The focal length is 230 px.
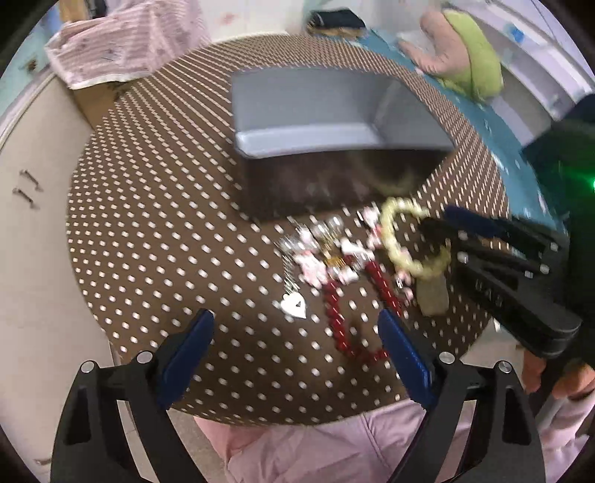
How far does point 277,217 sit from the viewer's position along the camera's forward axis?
0.151m

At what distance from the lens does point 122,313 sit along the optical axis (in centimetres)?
11.9

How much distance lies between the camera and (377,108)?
0.180 metres

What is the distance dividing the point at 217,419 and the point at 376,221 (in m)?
0.171

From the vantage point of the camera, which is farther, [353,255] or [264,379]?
[353,255]

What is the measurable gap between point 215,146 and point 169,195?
0.191 feet

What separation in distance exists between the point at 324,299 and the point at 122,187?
19.1 cm

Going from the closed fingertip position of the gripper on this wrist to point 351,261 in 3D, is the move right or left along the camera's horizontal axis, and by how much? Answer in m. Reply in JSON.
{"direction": "right", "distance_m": 0.035}

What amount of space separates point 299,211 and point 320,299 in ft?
0.193

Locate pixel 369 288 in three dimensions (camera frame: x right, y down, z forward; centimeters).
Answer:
(4.7, 2.6, 14.4)

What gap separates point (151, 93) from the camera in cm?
20.5

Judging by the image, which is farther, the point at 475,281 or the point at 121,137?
the point at 121,137

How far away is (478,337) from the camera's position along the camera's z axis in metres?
0.137

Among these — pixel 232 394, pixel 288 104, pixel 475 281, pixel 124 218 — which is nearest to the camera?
pixel 475 281

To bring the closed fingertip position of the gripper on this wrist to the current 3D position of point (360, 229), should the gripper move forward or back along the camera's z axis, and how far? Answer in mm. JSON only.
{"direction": "forward", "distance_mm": 28}

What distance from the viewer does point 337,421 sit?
11.2 centimetres

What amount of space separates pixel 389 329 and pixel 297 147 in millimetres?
152

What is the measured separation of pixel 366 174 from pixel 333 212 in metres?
0.041

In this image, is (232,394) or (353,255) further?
(353,255)

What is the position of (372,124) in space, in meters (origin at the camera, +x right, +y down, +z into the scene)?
(0.074, -0.126, 0.200)

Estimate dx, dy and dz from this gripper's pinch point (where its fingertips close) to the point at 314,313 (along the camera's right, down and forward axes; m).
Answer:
(0.010, 0.004, 0.005)

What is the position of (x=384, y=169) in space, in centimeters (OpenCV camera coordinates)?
(5.2, -4.8, 12.6)

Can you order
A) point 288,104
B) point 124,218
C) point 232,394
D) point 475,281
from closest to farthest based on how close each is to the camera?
point 475,281
point 232,394
point 124,218
point 288,104

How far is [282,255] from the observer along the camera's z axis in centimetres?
14.7

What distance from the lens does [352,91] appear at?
0.160m

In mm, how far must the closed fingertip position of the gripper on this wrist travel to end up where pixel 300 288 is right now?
14

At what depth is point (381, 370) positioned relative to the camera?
0.126 meters
